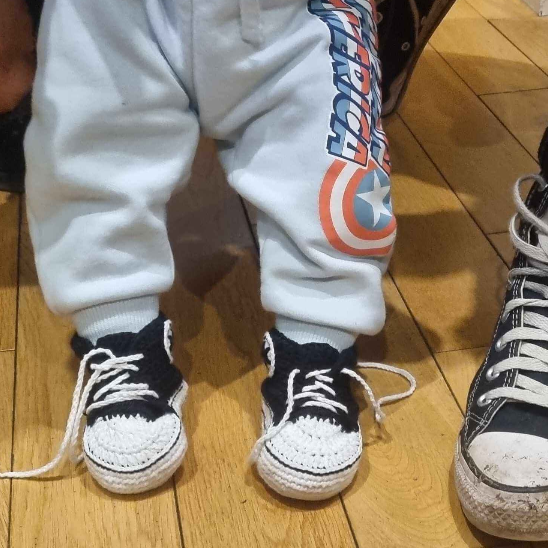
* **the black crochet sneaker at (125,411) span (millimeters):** 113
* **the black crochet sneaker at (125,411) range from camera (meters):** 0.689
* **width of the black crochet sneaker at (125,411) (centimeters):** 6.9
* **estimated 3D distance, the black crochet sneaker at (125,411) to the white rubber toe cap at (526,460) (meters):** 0.244
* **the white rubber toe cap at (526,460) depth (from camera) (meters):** 0.653
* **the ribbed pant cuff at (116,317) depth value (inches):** 27.9
